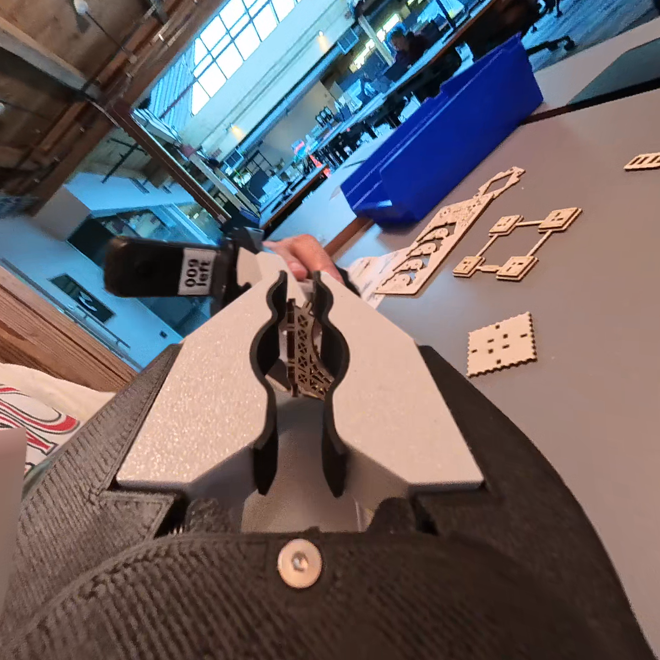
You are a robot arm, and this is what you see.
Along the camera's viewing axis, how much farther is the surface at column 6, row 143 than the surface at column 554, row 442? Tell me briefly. Close to 3637 mm.
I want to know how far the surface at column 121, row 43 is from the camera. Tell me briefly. 3990 mm.
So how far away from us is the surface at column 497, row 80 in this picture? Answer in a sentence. It's about 540 mm away.
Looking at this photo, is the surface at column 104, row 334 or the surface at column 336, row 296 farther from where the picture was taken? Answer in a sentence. I think the surface at column 104, row 334.
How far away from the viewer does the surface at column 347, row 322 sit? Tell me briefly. Around 103 mm.
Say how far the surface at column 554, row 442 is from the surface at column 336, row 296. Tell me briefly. 164 mm or so.
